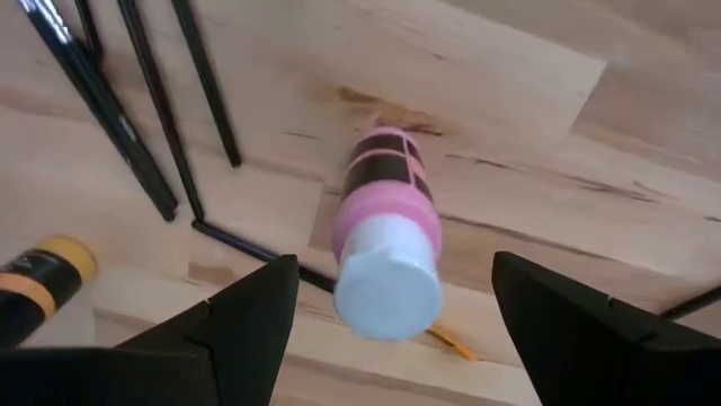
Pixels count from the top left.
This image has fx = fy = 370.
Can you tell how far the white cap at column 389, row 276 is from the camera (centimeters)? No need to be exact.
9
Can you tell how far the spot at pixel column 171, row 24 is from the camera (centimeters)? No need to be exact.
15
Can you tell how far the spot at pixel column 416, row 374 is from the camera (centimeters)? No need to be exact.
24
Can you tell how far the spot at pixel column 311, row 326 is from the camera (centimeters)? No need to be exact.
23
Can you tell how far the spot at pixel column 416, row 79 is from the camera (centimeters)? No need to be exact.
16
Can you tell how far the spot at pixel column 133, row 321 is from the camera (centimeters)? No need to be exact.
23
